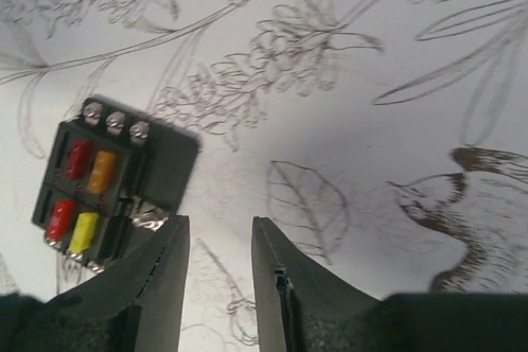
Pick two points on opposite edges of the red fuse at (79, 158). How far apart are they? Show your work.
Actual size ≈ 1.9 cm
Edge pixels: (74, 179), (84, 140)
Apparent size = √((84 - 74)² + (179 - 140)²) = 40 px
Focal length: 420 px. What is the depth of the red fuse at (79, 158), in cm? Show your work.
Depth = focal length · actual size / apparent size = 420 · 1.9 / 40 = 19.9 cm
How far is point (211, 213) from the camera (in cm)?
19.9
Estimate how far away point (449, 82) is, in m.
0.16
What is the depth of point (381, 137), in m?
0.17
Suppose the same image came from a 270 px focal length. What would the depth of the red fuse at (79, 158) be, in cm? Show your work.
Depth = focal length · actual size / apparent size = 270 · 1.9 / 40 = 12.8 cm
